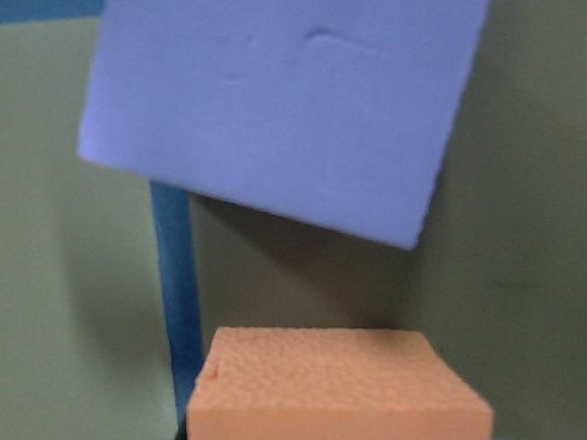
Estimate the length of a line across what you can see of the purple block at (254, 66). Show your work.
Physical span ≈ 5.9 cm
Edge pixels: (101, 25), (454, 120)
Span in pixels = √((454 − 101)² + (120 − 25)²) = 366 px
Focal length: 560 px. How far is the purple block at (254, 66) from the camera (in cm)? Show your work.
Depth = focal length × physical span / span in pixels = 560 × 5.9 / 366 = 9.0 cm
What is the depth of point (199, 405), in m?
0.105
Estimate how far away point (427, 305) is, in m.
0.164
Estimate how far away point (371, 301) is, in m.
0.164
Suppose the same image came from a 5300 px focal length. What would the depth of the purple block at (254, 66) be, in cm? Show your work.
Depth = focal length × physical span / span in pixels = 5300 × 5.9 / 366 = 85.4 cm
